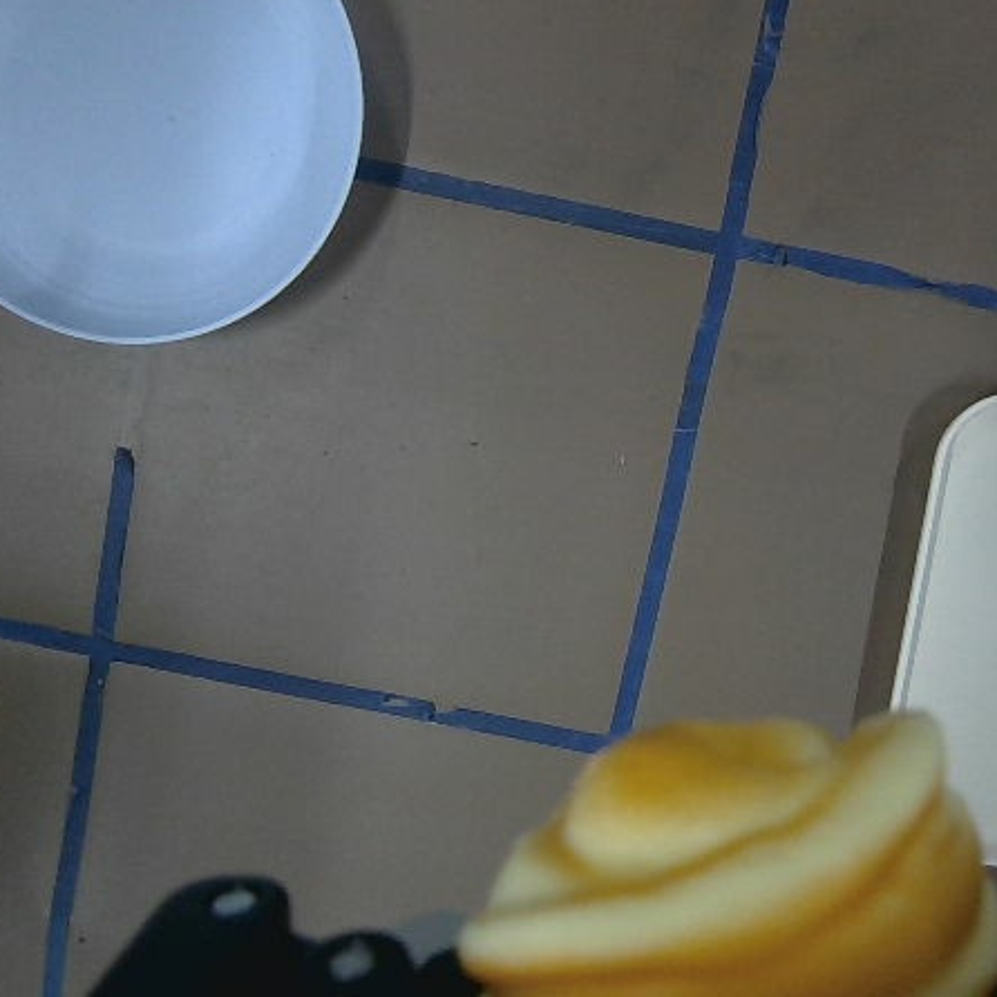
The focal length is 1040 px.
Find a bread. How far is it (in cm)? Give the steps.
Location: (761, 857)
Edge pixels: (510, 856), (980, 856)
Size in the image = 980 - 510 = 470 px
Physical size ≈ 5.8 cm
Distance = focal length × physical size / size in the image = 1040 × 5.8 / 470 = 12.8 cm
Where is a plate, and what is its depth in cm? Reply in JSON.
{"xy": [130, 101], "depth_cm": 44.6}
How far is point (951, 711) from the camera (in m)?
0.49
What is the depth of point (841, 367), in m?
0.47
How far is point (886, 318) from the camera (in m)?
0.46
